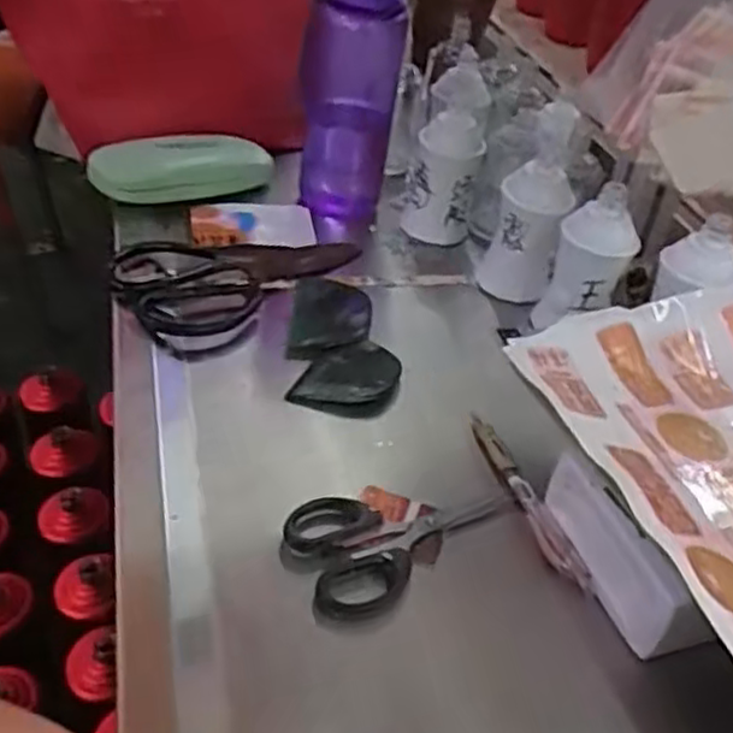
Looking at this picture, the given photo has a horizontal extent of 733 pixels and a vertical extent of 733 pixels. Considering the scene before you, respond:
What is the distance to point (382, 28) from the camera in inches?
24.45

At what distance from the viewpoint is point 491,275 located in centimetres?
64.2

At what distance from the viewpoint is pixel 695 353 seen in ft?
1.680

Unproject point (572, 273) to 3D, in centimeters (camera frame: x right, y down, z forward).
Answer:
(15.0, -6.8, 58.9)

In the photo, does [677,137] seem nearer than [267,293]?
Yes

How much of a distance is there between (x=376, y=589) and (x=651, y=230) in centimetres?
38.8

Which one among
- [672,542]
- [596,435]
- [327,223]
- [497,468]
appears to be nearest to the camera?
[672,542]

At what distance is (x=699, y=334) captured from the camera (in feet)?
1.696

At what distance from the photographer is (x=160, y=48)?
2.280ft

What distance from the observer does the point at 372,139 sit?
0.695 metres

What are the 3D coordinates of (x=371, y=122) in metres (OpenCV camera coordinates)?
(0.004, -0.207, 0.690)

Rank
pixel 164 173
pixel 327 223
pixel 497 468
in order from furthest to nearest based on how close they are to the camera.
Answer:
pixel 327 223
pixel 164 173
pixel 497 468

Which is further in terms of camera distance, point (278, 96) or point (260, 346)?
point (278, 96)

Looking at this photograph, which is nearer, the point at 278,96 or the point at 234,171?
the point at 234,171

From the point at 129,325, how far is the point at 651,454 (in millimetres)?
336

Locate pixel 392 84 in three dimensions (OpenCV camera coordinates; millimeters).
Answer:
(22, -234, 675)

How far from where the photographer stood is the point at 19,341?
1690 mm

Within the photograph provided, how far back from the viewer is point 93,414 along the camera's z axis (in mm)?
1065

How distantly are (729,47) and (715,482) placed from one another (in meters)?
0.254

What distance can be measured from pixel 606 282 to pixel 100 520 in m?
0.636

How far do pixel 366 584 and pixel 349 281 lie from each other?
0.925ft

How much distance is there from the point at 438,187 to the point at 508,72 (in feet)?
0.612

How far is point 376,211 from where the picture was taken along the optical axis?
721mm
